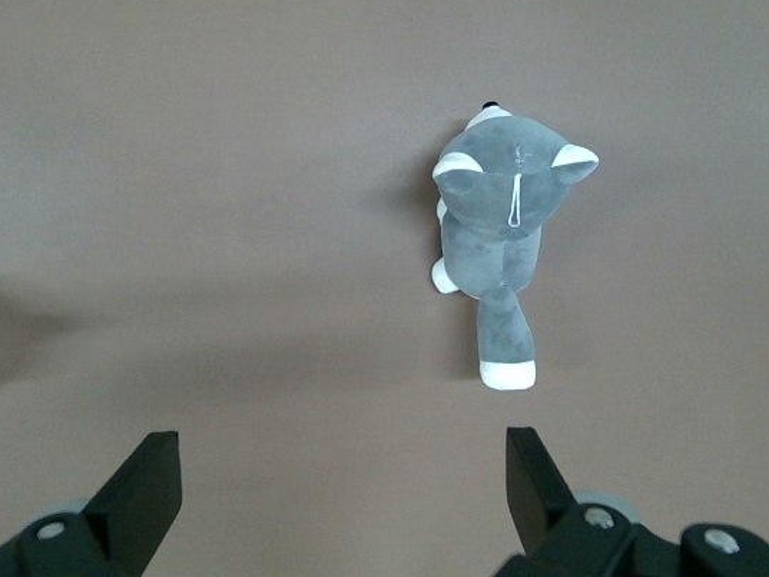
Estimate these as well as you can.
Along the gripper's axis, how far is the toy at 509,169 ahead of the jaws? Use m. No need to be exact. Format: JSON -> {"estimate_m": 0.31}
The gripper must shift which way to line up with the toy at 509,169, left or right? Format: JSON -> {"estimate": "right"}
